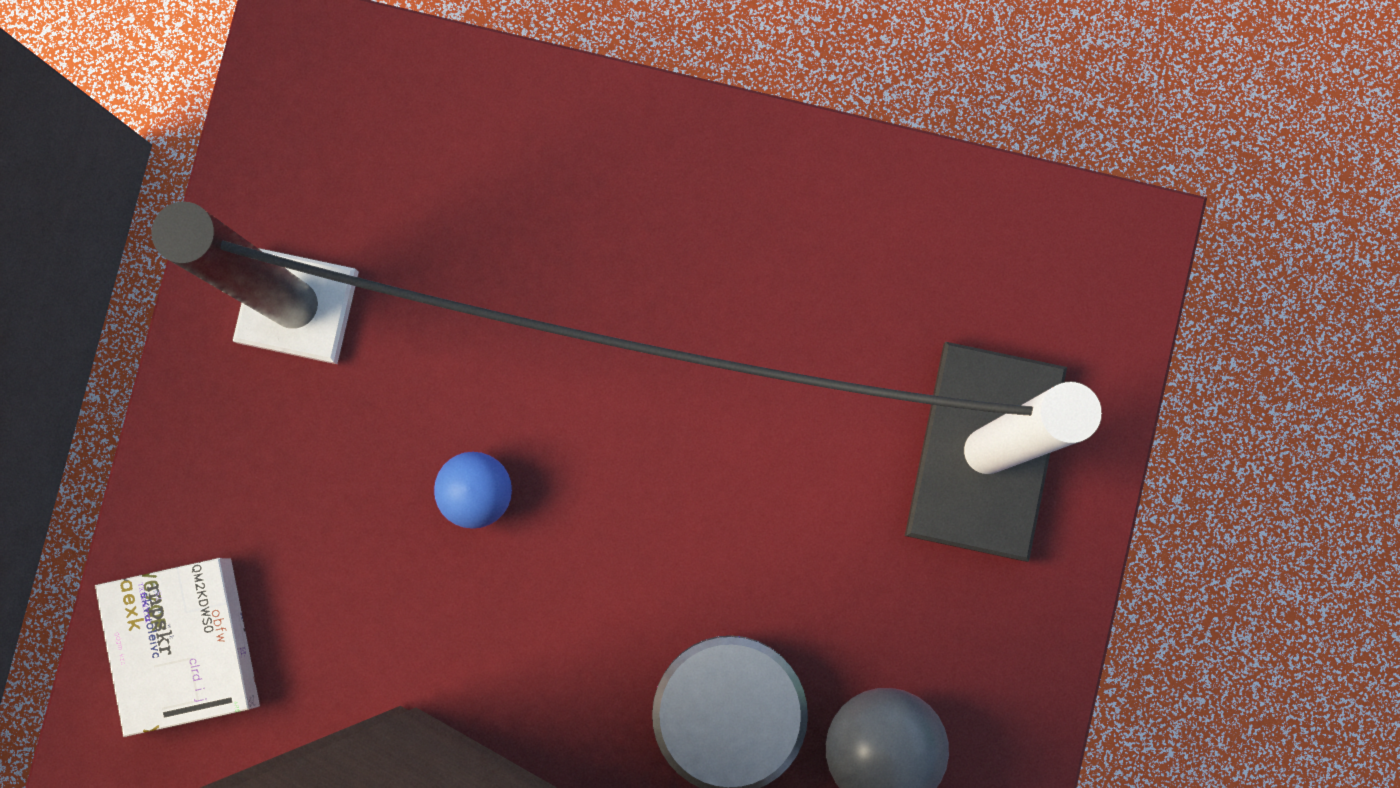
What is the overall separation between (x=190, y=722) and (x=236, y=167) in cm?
31.8

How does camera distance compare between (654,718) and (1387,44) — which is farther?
(1387,44)

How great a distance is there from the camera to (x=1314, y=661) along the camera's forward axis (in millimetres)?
1934

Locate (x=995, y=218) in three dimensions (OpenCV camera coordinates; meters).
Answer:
(0.170, -0.101, 1.137)

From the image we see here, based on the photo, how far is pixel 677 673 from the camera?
1079 mm

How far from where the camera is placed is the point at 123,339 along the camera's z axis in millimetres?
1971

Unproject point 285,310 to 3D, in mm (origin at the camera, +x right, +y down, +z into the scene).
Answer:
(-223, -45, 1062)

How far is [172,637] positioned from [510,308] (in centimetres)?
26.2

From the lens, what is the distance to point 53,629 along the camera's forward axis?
1.95 metres

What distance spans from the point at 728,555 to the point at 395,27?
0.36m

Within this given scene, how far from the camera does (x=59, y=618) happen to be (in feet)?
6.38

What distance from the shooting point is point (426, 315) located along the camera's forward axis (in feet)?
3.72

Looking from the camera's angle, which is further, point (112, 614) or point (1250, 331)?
point (1250, 331)

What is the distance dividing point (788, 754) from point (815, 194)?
0.32 meters

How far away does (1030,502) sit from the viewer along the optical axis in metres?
1.11

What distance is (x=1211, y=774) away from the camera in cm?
192.4
